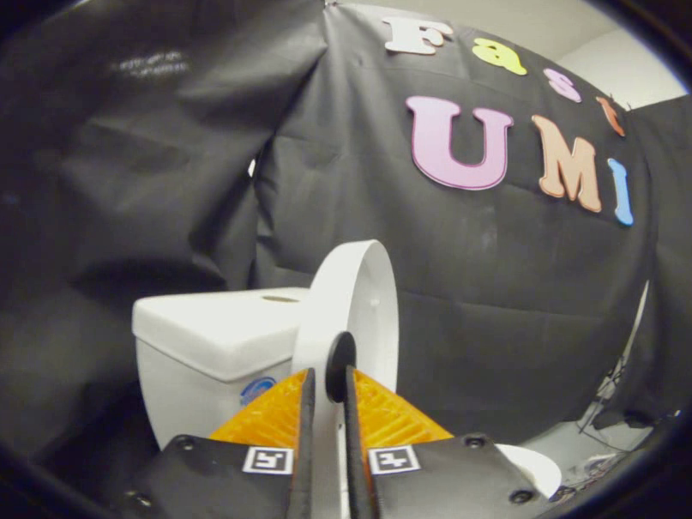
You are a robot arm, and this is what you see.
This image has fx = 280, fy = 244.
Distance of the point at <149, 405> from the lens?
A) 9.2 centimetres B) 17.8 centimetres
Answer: B)
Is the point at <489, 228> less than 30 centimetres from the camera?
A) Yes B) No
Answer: B)
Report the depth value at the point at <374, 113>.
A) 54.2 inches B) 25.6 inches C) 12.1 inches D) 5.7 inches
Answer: B)
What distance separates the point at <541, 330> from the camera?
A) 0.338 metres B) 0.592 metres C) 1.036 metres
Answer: B)
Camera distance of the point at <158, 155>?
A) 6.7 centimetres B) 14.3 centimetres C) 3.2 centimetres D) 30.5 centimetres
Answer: D)
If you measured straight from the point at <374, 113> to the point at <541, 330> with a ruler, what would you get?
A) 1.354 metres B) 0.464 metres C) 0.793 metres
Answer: C)
